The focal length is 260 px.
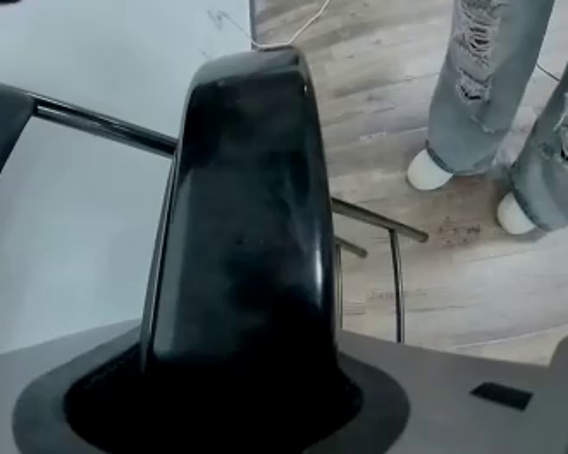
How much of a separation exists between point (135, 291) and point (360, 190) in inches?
25.89

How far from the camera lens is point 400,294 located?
683 mm

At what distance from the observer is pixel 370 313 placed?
69.4 centimetres

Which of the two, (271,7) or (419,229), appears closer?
(419,229)

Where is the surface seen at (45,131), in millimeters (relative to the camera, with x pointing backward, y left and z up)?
(-239, 317, 126)

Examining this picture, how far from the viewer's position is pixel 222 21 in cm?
80.2

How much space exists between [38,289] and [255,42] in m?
1.338

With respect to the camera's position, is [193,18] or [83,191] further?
[193,18]

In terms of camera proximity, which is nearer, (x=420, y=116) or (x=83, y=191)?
(x=83, y=191)

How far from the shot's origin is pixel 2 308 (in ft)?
0.607

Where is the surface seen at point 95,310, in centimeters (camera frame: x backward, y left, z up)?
(-30.3, 26.0, -13.1)

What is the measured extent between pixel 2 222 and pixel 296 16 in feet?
4.725

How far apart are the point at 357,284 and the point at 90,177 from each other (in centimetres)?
67.6

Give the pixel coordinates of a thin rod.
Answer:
(111,124)

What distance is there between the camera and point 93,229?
0.311 meters

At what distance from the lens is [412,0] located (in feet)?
2.881

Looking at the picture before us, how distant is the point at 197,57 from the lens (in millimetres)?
611

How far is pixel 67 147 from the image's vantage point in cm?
27.3
